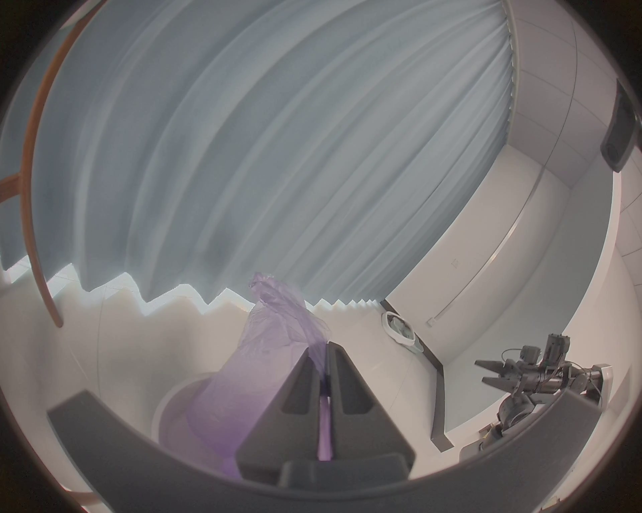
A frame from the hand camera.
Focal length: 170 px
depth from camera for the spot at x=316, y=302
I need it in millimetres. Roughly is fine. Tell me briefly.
Estimated at 1039 millimeters.
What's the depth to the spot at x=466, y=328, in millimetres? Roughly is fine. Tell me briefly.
Estimated at 1398 millimeters.
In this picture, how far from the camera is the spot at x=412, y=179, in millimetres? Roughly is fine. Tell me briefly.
Estimated at 774 millimeters.
